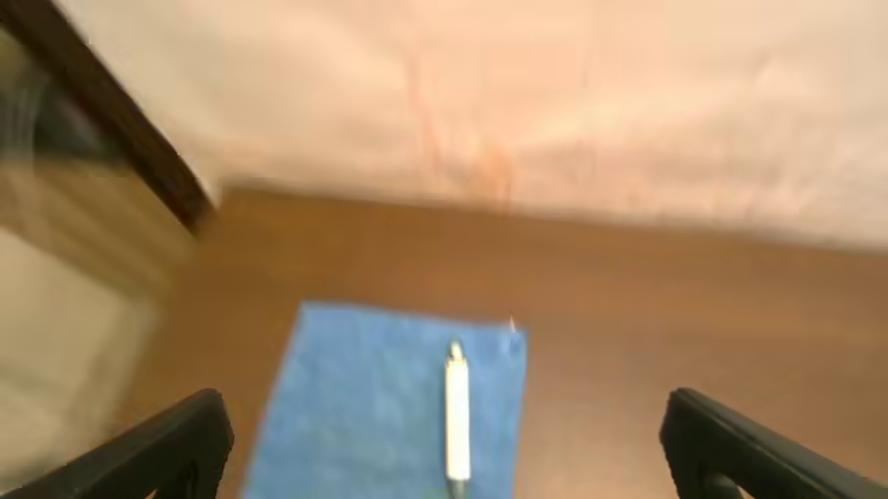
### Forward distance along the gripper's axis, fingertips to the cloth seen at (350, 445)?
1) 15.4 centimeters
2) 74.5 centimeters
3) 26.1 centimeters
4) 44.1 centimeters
3) 26.1 centimeters

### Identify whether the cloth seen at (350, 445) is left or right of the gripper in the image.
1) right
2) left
2) left

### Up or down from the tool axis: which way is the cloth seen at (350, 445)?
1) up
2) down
2) down

